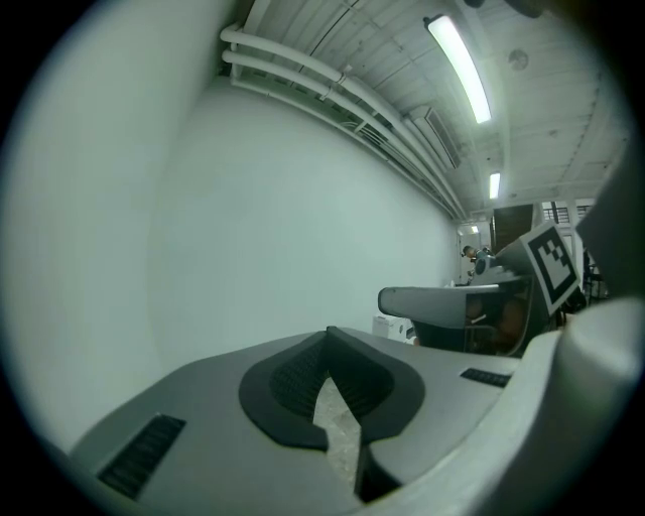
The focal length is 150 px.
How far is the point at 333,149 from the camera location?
129.1cm

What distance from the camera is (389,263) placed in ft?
5.332

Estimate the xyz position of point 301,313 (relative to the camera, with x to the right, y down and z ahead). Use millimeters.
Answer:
(-153, 416, 1054)

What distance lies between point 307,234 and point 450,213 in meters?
3.872

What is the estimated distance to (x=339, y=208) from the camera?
128.5 cm

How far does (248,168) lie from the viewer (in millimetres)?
894

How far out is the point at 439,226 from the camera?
2.729 m

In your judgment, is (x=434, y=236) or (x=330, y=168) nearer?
(x=330, y=168)

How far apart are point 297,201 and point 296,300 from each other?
0.728 m

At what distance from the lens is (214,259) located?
782 millimetres

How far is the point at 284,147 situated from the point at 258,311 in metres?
1.230

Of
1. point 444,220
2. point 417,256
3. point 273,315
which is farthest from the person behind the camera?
point 444,220

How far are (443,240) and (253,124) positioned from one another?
149.12 inches

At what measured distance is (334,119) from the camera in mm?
1247

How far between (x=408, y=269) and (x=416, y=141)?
156.2 centimetres

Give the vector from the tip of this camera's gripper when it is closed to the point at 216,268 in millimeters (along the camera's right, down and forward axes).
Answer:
(-635, 18, 676)

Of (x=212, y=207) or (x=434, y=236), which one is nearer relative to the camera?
(x=212, y=207)

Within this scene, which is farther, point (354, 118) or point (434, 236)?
point (434, 236)

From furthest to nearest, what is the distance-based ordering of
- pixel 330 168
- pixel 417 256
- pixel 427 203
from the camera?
1. pixel 427 203
2. pixel 417 256
3. pixel 330 168

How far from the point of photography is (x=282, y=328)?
0.973m

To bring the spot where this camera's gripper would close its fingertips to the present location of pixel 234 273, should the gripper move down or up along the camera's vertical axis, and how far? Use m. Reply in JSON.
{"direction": "down", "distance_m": 0.050}

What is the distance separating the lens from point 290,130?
41.83 inches

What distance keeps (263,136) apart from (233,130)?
0.231 m

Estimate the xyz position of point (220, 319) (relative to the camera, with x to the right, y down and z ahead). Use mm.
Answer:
(-617, 382, 773)

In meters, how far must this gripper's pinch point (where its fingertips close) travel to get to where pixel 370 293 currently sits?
1.435

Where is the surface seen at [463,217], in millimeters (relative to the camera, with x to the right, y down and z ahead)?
(3762, -1060, 3173)

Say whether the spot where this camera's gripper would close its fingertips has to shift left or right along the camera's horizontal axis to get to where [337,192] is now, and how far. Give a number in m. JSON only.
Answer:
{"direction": "right", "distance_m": 0.116}
